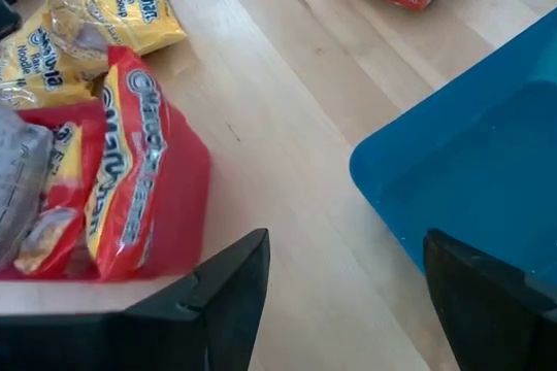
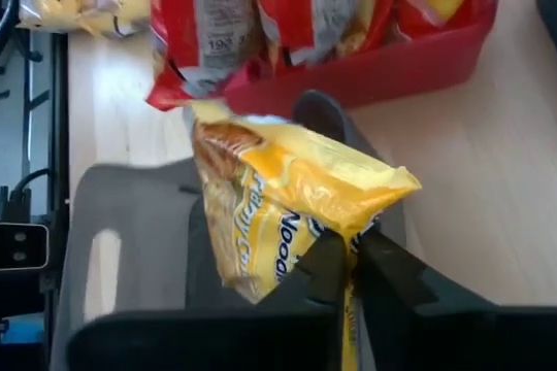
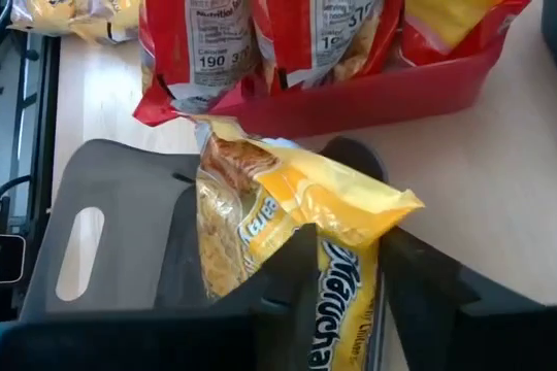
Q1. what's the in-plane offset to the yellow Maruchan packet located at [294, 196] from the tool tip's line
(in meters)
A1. Left 0.020 meters, up 0.013 meters

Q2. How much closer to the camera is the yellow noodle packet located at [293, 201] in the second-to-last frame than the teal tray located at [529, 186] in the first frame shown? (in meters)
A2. 0.130 meters

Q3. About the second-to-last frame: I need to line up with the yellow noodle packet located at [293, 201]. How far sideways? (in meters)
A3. Left 0.019 meters

